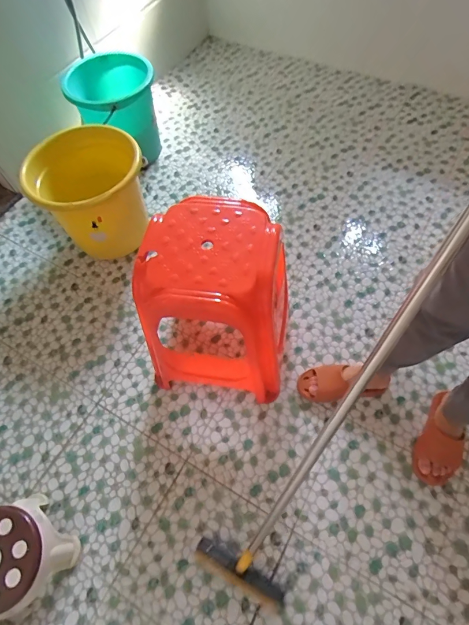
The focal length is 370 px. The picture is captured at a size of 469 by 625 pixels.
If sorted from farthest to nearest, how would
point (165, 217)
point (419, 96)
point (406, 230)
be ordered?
point (419, 96)
point (406, 230)
point (165, 217)

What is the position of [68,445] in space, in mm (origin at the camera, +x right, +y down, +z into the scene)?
(-444, 356, 982)

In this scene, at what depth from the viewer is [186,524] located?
874mm

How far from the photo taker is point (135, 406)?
3.353 ft

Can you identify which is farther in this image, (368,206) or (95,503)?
(368,206)

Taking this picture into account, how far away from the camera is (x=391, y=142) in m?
1.507

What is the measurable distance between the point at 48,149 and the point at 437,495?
1.406m

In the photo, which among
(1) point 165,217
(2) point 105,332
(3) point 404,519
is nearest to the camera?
(1) point 165,217

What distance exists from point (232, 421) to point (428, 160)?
4.125 ft

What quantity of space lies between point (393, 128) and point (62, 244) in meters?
1.411

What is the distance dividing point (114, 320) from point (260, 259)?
639 mm

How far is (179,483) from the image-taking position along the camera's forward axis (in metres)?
0.915

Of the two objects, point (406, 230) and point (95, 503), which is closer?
point (95, 503)

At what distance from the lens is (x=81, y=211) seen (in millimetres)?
1008

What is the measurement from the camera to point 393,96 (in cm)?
165.7

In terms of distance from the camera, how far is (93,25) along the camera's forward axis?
1.282 meters

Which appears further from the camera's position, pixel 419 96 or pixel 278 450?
pixel 419 96

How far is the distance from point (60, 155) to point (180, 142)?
0.612m

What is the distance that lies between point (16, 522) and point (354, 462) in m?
0.784

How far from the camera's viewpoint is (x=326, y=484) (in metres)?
0.905

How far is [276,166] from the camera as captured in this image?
1479mm

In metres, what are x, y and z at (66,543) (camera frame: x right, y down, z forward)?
(-0.382, 0.525, 0.832)

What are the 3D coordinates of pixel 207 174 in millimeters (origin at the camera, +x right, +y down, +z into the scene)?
(-110, -555, 1472)
